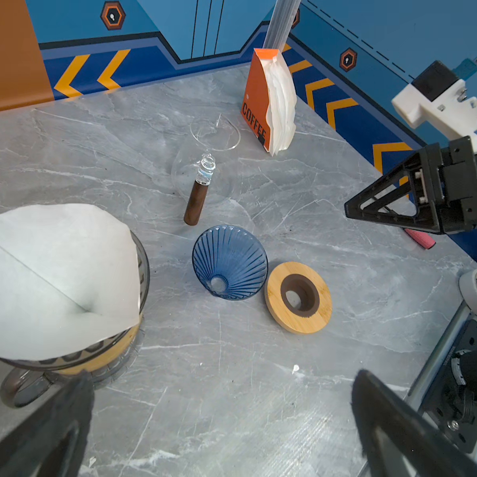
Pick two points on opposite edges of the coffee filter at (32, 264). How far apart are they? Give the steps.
Real size ≈ 9.0 cm
Edge pixels: (28, 205), (40, 360)
Size in the image = √((40 - 28)² + (360 - 205)²) = 155 px
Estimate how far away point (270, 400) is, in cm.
33.2
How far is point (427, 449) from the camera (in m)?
0.064
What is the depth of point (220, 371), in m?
0.335
